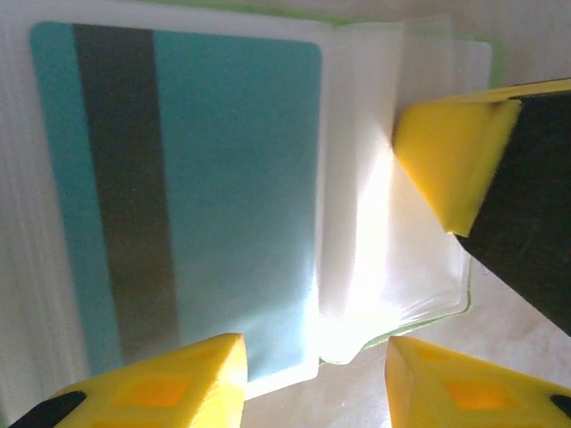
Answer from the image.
If the gripper were to line up with the teal card @ (201,169), would it shift left or right?
=> Left
How far forward along the tool axis does the teal card @ (201,169) sit relative to the gripper's fingertips?
=> About 0.7 inches
